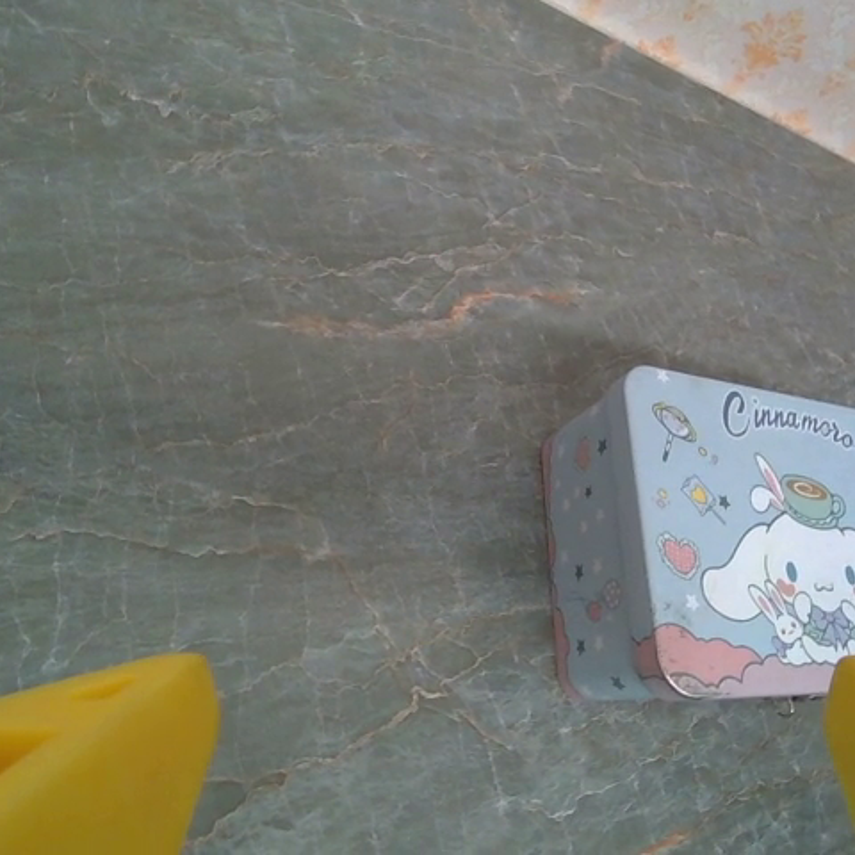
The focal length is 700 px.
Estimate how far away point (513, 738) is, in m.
0.281
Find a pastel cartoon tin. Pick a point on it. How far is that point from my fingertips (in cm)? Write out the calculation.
Where the fingertips would meet: at (520, 688), depth ≈ 9.4 cm
Pastel cartoon tin: at (743, 542), depth ≈ 27.5 cm
Ahead = object depth - fingertip depth = 27.5 - 9.4 = 18.1 cm
Right of the fingertips ≈ 9.0 cm
Down from the fingertips ≈ 1.0 cm
Distance = sqrt(ahead^2 + right^2 + down^2) = sqrt(18.1^2 + 9.0^2 + 1.0^2) = 20.2 cm
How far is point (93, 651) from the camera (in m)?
0.229
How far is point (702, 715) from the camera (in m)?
0.325
